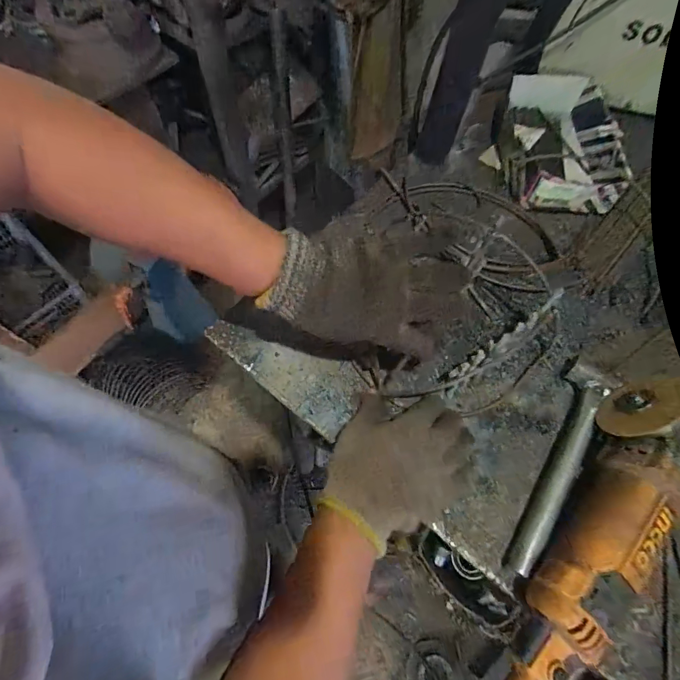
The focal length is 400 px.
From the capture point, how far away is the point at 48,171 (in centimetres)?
26.8

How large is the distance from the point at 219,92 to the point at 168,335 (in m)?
0.77

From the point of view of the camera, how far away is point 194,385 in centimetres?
137.2

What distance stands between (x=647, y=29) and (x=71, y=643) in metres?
0.90

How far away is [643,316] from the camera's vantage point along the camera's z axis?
51.1 cm

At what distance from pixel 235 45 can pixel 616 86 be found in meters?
0.88

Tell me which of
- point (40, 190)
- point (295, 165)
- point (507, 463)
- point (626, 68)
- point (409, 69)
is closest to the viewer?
point (40, 190)

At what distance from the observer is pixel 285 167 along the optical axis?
134.0cm

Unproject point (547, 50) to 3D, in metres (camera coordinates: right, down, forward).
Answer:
(0.319, -0.445, 0.621)

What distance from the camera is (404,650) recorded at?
1054mm

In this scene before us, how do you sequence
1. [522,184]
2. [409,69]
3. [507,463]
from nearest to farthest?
[507,463] → [522,184] → [409,69]

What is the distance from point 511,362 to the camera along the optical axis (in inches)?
18.68

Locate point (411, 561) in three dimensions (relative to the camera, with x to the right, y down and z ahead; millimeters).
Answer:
(201, 619, 1130)

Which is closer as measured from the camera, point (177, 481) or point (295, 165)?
point (177, 481)

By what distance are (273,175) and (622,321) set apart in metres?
1.15

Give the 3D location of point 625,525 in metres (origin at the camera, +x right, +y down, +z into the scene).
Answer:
(0.239, 0.155, 0.338)

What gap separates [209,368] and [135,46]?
894 millimetres

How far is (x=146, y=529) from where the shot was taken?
0.819 feet

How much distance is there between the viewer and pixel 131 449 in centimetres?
25.6

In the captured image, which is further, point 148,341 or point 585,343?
point 148,341

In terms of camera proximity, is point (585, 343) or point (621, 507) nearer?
point (621, 507)

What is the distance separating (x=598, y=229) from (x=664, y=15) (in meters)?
0.31

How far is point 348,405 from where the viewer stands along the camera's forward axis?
43.6 cm
